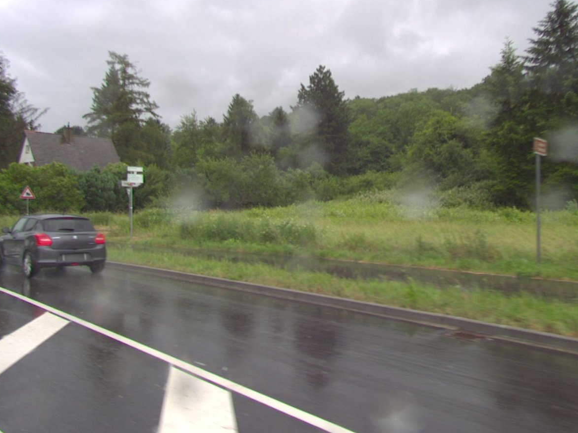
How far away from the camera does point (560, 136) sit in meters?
37.5

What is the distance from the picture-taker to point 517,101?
41341 millimetres

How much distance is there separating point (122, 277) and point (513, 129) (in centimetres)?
3712

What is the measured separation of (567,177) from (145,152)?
49710mm

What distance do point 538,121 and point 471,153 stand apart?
11.9 m

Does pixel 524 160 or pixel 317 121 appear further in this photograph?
pixel 317 121

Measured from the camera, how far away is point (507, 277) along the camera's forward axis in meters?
10.2

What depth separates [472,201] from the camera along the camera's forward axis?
41.5 metres

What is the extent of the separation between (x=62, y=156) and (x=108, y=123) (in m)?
15.3

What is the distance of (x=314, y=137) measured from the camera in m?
74.5

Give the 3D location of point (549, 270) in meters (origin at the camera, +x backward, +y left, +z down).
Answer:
(-9.98, -5.39, 1.09)

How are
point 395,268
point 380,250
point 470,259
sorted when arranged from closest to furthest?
point 470,259 < point 395,268 < point 380,250

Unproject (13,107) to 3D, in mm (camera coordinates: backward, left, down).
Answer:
(-54696, 30261, -11636)

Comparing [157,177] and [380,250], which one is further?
[157,177]

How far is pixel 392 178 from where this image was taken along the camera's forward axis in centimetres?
7428

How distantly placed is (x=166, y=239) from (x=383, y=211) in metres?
20.7

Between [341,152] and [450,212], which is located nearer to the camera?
[450,212]

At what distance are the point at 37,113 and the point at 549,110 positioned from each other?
56.2 meters

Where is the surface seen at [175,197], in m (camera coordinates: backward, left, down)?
(-43.09, 9.88, -1.67)

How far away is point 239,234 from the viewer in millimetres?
18438

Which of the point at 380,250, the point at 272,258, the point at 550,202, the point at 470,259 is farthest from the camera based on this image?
the point at 550,202

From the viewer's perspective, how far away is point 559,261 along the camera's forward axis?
10792 millimetres

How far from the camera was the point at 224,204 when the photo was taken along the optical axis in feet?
178
